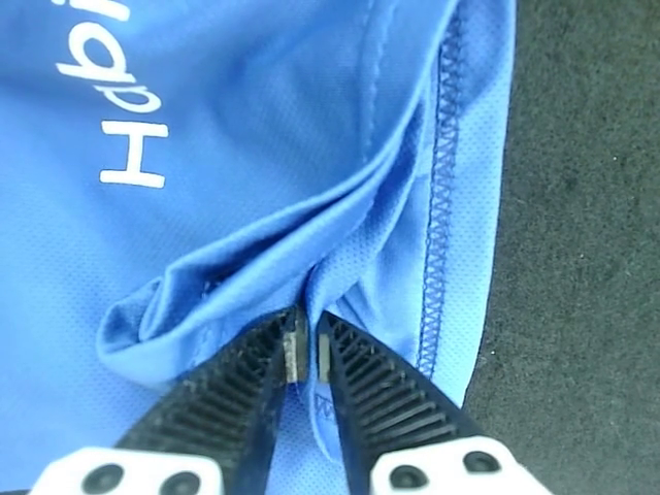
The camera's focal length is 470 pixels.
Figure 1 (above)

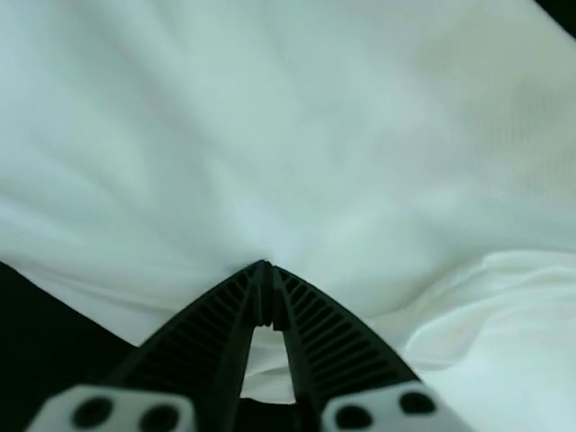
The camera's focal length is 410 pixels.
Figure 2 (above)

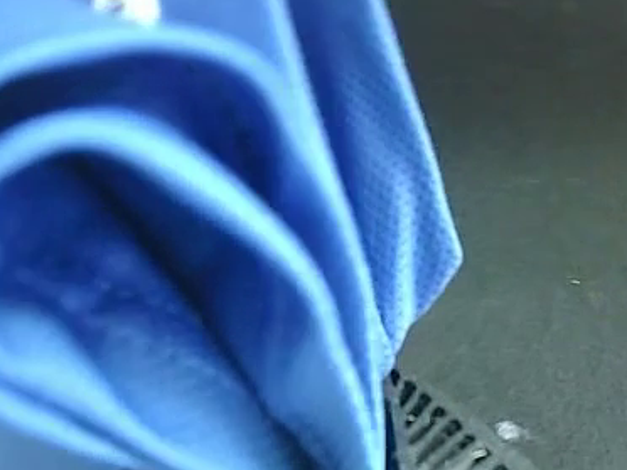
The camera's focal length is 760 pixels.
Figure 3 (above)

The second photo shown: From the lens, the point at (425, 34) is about 11 cm away.
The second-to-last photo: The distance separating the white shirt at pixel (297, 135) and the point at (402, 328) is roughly 8 cm.
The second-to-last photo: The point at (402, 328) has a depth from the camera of 14 cm.
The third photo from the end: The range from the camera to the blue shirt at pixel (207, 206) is 13 cm.
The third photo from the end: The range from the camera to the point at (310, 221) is 12 cm.
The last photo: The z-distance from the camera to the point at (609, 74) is 29 cm.
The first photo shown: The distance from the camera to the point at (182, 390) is 9 cm.
